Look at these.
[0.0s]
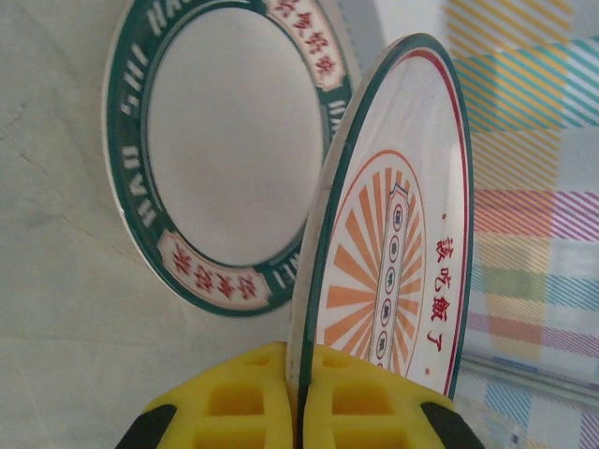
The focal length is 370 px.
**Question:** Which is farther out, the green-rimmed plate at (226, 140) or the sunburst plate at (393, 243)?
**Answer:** the green-rimmed plate

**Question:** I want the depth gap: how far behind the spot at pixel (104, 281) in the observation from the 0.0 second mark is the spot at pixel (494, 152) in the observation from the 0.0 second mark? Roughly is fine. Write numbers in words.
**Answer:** twenty-two centimetres

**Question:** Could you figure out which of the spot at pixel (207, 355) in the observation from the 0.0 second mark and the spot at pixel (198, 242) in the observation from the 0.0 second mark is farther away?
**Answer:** the spot at pixel (207, 355) in the observation from the 0.0 second mark

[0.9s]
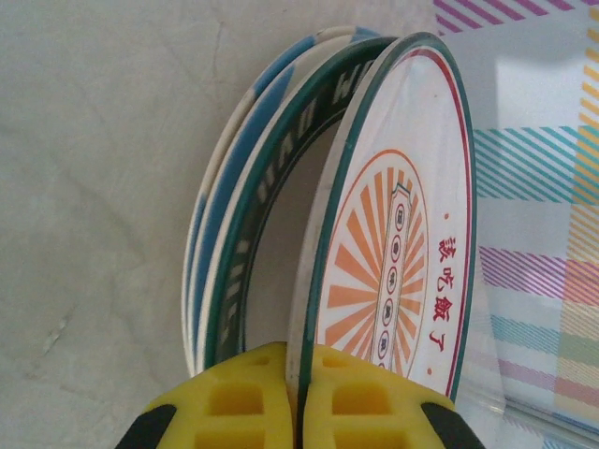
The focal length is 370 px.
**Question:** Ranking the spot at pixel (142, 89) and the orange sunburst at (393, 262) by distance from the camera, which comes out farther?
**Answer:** the orange sunburst at (393, 262)

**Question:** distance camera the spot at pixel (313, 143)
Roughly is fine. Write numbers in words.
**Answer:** twelve centimetres

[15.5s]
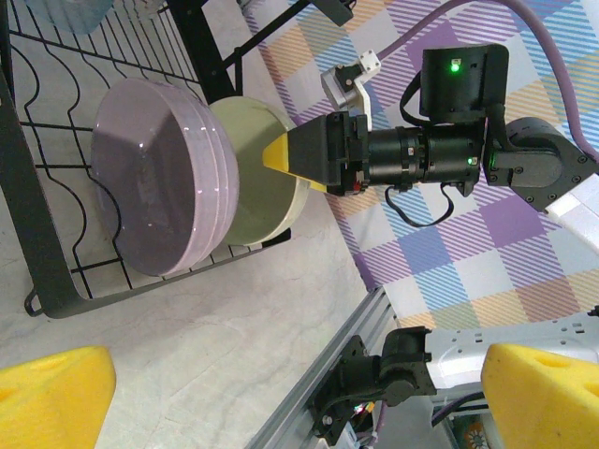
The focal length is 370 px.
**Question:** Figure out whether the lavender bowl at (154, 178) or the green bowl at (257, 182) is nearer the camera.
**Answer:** the lavender bowl

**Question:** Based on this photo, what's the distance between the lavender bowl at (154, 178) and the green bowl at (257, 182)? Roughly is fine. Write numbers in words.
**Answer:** eleven centimetres

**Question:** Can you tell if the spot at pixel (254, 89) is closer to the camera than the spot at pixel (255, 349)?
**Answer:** no

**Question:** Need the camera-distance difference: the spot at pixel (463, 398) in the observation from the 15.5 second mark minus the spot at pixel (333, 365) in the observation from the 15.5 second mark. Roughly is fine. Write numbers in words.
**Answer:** twenty-one centimetres

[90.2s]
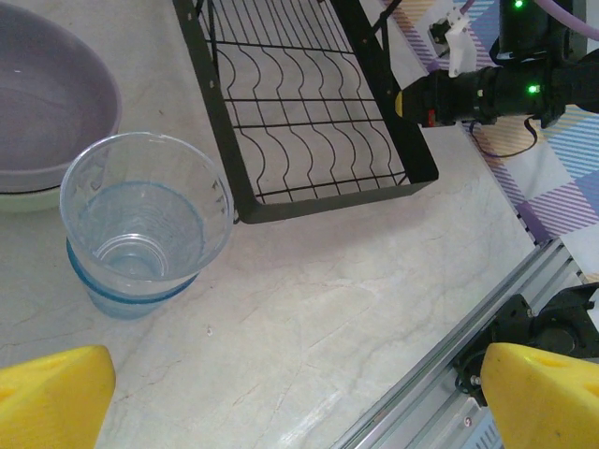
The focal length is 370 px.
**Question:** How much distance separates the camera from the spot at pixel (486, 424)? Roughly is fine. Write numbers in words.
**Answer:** forty-seven centimetres

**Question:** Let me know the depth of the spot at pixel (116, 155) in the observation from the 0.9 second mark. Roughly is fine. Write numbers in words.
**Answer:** ten centimetres

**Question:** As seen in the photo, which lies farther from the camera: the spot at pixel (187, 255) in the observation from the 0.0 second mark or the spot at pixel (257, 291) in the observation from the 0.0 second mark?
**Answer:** the spot at pixel (257, 291) in the observation from the 0.0 second mark

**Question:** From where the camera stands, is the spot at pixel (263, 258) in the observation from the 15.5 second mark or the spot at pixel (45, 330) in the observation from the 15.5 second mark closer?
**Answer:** the spot at pixel (45, 330) in the observation from the 15.5 second mark

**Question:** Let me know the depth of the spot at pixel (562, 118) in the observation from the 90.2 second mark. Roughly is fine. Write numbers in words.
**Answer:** sixty-four centimetres

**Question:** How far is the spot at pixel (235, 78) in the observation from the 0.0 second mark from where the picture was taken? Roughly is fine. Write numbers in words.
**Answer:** twenty-one centimetres

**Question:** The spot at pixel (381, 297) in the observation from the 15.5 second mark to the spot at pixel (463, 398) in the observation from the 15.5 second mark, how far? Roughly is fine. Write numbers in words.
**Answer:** twenty-seven centimetres

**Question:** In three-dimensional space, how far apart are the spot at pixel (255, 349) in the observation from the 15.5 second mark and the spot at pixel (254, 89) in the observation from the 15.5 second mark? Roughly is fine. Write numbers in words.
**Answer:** forty-eight centimetres

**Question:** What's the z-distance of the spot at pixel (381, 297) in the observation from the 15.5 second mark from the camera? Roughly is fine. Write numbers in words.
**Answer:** eighty-two centimetres

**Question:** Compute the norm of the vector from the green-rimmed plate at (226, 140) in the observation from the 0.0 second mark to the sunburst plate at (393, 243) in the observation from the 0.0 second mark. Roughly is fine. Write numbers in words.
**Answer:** eleven centimetres

